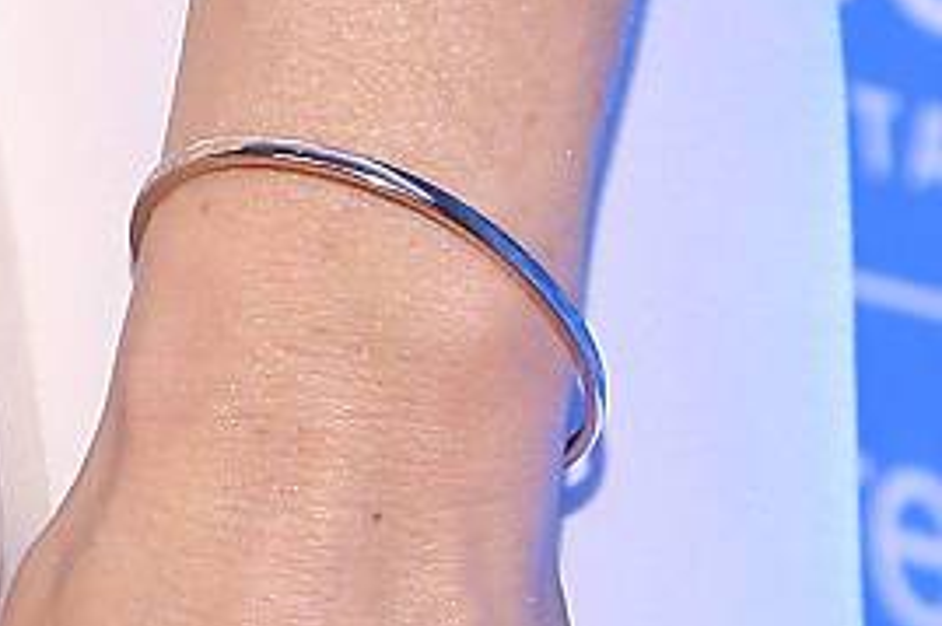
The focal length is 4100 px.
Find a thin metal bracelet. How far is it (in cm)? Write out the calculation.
Location: (425, 208)
Edges: (190, 141), (604, 361)
Apparent span = √((604 − 190)² + (361 − 141)²) = 469 px
Physical span ≈ 5.7 cm
Distance from the camera = focal length × physical span ÷ apparent span = 4100 × 5.7 ÷ 469 = 49.8 cm
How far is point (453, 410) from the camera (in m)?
0.500
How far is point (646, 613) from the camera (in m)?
0.532
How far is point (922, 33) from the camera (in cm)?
62.6
